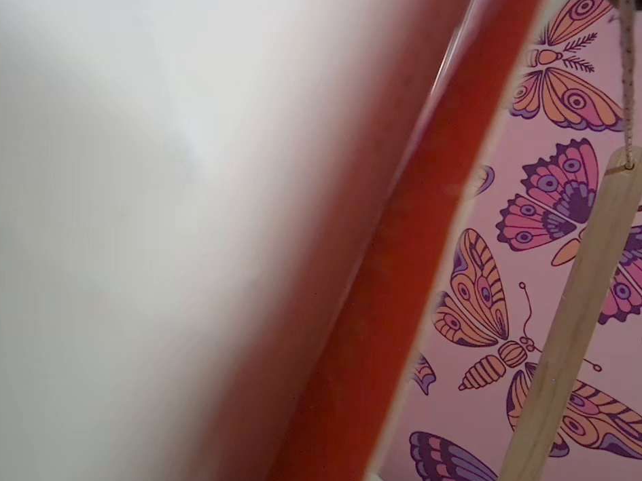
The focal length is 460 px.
When you look at this photo, can you tell me which of the two, the point at (x=573, y=237) or the point at (x=539, y=414), is positioned farther away from the camera that took it?
point at (x=573, y=237)
distance from camera to the point at (x=629, y=462) (mm)?
624
From the camera, how far is the point at (x=598, y=365) (mm)?
646
How far is the point at (x=441, y=368) from where the picture was taken (mm)?
753
Less than 500 millimeters between the lens and the point at (x=492, y=355)?
No
The point at (x=637, y=437) — depth (mm)?
621
